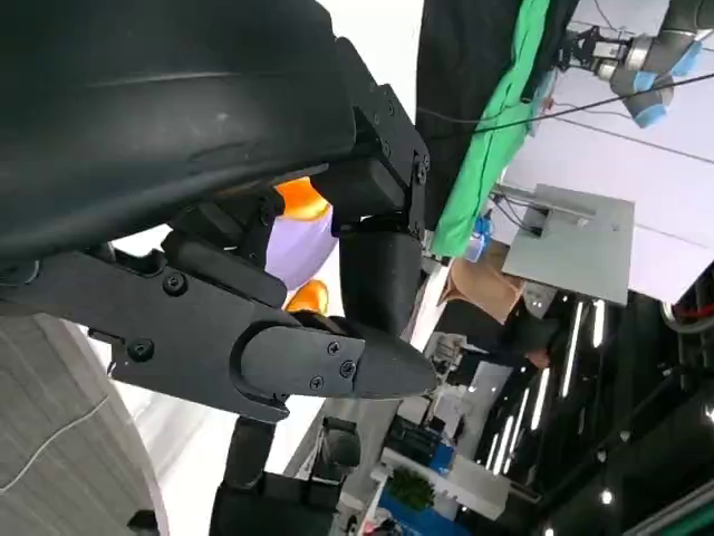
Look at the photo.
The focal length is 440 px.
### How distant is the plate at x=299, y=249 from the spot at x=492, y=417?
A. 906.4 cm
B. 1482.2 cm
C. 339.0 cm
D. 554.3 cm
D. 554.3 cm

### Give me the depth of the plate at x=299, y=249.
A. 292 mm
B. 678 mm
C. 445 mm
C. 445 mm

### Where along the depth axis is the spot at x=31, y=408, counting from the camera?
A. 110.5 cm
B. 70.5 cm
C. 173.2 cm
A. 110.5 cm

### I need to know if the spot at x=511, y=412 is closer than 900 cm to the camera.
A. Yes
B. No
A. Yes

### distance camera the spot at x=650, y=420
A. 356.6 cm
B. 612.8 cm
A. 356.6 cm

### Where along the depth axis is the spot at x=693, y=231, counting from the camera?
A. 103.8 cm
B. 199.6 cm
B. 199.6 cm

